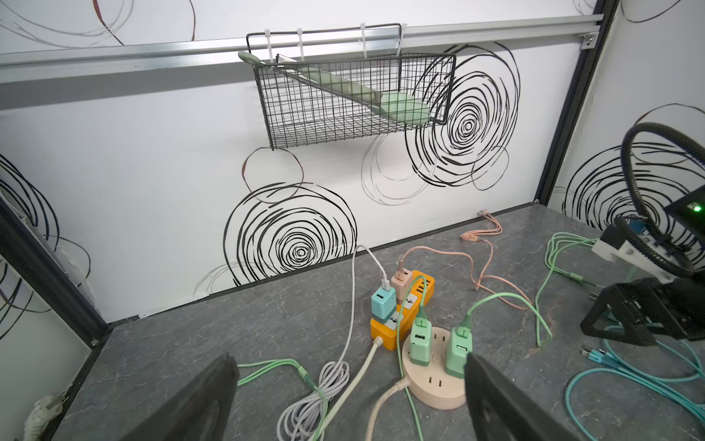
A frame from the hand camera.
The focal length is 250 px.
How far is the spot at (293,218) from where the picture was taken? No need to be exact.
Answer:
Around 23 inches.
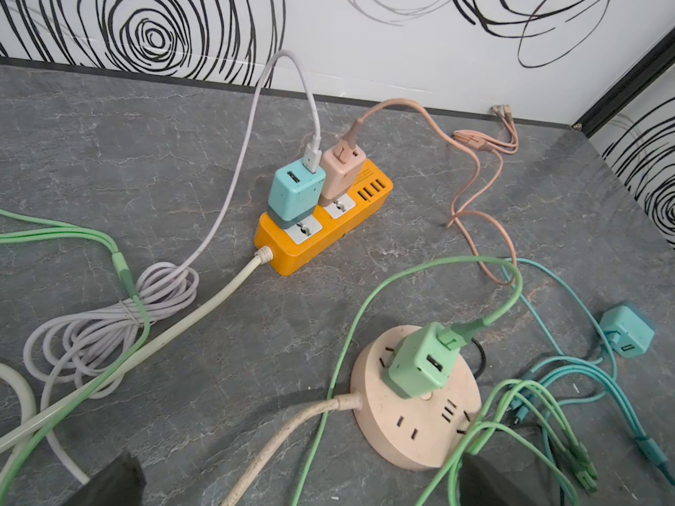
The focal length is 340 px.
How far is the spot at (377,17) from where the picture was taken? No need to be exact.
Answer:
Around 18 inches.
